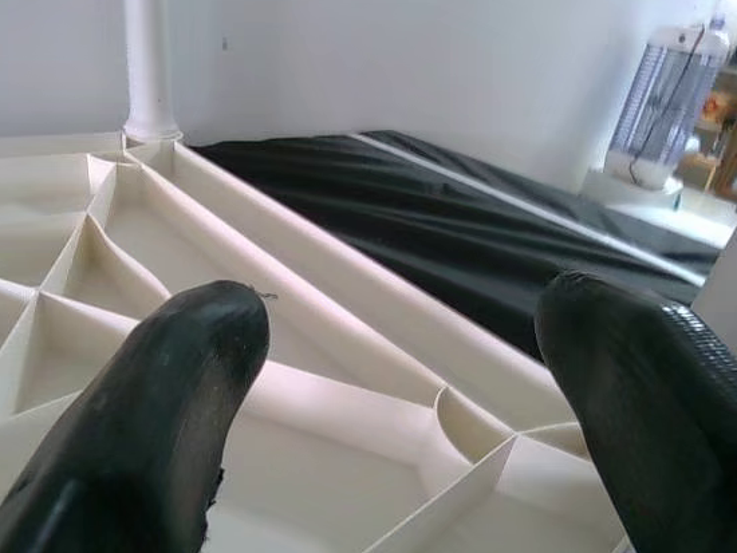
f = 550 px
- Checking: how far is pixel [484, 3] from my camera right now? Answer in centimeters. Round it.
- About 83 centimeters.
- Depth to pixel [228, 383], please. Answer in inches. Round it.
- Roughly 3 inches.
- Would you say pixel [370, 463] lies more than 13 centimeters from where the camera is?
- yes
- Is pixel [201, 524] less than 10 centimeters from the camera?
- yes
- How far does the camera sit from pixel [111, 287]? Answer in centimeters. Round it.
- 32 centimeters or so.
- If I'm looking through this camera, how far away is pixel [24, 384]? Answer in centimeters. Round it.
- Around 23 centimeters.
